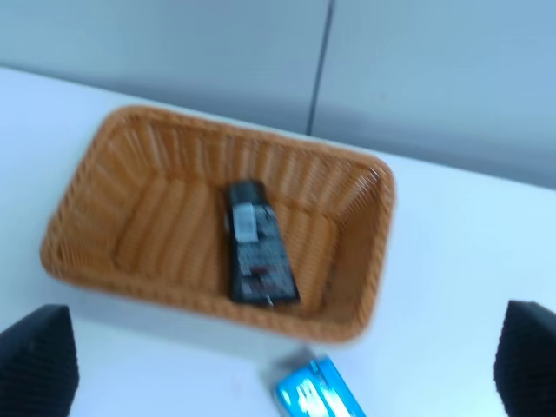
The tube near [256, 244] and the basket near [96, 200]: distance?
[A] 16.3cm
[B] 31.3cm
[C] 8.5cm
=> [A] 16.3cm
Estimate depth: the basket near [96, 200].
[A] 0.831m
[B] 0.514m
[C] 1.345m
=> [B] 0.514m
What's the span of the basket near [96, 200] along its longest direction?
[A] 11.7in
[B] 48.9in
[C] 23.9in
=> [A] 11.7in
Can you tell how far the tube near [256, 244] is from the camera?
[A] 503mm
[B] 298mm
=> [A] 503mm
